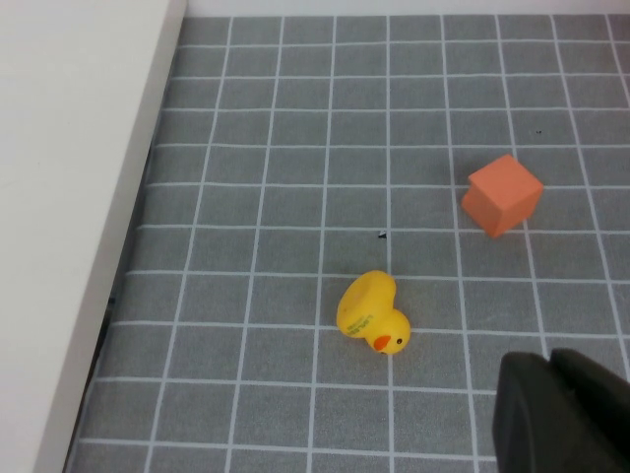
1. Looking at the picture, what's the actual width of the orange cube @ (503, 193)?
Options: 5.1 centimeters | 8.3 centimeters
5.1 centimeters
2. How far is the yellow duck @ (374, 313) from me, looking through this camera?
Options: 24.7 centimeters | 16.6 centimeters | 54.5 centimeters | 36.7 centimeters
36.7 centimeters
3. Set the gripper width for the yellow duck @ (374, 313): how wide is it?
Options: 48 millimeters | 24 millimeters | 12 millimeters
48 millimeters
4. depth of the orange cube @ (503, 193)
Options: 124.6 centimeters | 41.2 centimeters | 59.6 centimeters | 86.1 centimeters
41.2 centimeters
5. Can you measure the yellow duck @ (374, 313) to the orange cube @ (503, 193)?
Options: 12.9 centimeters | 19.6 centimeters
12.9 centimeters
